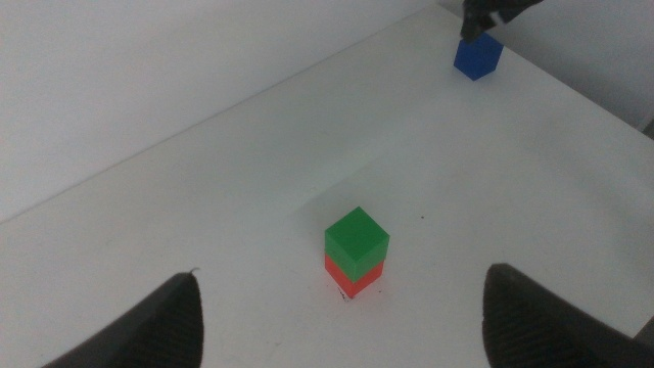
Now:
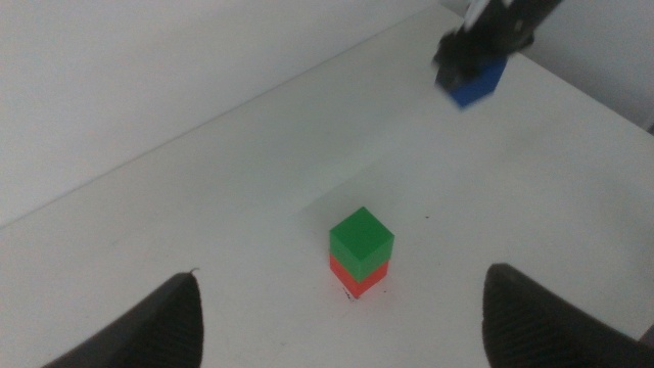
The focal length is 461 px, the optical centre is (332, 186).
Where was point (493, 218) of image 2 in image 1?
[488, 218]
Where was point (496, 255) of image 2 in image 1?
[492, 254]
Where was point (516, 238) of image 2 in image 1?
[512, 238]
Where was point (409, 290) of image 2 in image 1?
[404, 290]
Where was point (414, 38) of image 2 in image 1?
[410, 38]
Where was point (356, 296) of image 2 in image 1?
[350, 297]
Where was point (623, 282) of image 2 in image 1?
[619, 282]
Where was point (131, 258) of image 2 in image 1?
[125, 258]
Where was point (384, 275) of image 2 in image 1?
[379, 275]
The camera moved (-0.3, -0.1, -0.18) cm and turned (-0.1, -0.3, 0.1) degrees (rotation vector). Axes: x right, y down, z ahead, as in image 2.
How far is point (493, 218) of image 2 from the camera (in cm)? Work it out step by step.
Same point in image 1: (488, 218)
Lens distortion: small
Without the rotation = (488, 218) rotated by (0.1, 0.3, -0.1) degrees = (491, 217)
Disparity in x = 491 - 493 = -2 px, too small to triangulate
Estimated depth ≈ 61.0 cm
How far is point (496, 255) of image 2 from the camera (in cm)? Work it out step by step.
Same point in image 1: (492, 254)
Lens distortion: small
Without the rotation = (492, 254) rotated by (0.1, 0.3, -0.1) degrees = (495, 253)
Disparity in y = 253 - 255 = -2 px, too small to triangulate
Estimated depth ≈ 57.9 cm
